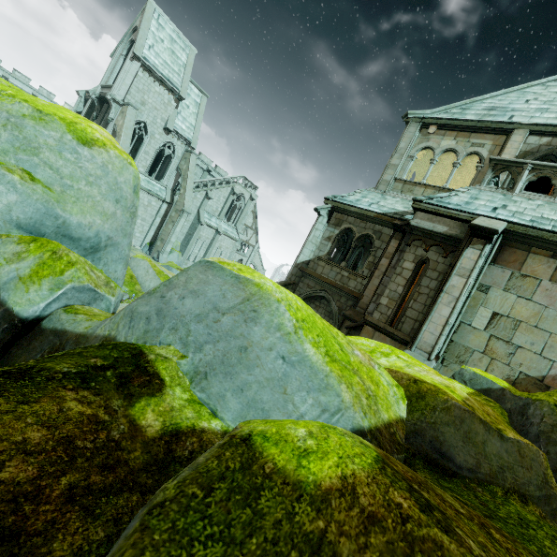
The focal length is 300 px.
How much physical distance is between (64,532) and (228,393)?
105 centimetres

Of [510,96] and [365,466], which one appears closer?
[365,466]

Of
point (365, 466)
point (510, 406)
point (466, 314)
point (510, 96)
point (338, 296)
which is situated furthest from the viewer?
point (510, 96)

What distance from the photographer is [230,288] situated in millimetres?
2314

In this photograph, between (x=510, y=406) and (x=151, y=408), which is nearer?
(x=151, y=408)

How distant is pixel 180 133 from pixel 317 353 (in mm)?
34076

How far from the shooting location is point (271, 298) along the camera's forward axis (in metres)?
2.23

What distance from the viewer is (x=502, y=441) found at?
310 centimetres

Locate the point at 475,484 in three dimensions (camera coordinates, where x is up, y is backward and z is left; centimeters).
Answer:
(-194, -283, -185)

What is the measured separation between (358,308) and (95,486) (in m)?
12.0

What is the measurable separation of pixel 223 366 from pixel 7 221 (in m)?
2.86

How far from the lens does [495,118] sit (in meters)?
13.1

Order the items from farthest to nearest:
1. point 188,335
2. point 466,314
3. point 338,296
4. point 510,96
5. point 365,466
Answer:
point 510,96, point 338,296, point 466,314, point 188,335, point 365,466

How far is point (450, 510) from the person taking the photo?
1141 millimetres

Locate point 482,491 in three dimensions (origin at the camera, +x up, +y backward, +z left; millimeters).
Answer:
(-1965, -2777, -1887)

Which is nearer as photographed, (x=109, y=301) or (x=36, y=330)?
(x=36, y=330)

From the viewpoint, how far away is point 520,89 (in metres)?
15.0

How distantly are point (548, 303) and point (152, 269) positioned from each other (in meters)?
18.2

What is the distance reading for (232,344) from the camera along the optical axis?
2101 mm

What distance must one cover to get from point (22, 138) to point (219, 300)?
9.60 feet

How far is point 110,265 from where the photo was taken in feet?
14.1

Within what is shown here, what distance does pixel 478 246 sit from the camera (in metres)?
8.21

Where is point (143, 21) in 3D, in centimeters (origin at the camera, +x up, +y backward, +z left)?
(2233, -2587, 1174)
